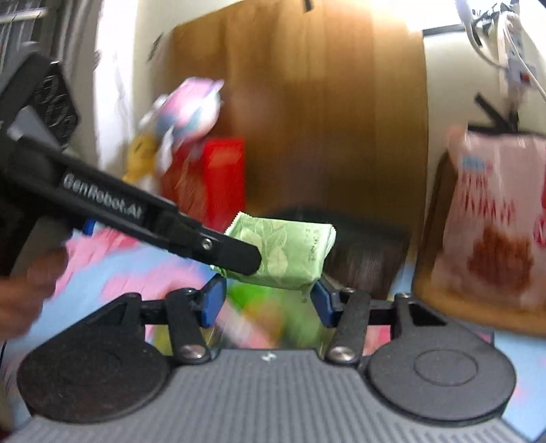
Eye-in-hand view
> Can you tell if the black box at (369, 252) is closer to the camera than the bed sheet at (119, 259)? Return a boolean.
True
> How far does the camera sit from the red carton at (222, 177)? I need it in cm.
About 48.2 centimetres.
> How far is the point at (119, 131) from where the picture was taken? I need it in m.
About 0.764 metres.
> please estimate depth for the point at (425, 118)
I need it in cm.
About 30.6 centimetres.
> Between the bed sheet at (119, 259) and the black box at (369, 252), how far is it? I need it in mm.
About 420 millimetres.
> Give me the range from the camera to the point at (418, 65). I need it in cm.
About 28.6 centimetres.
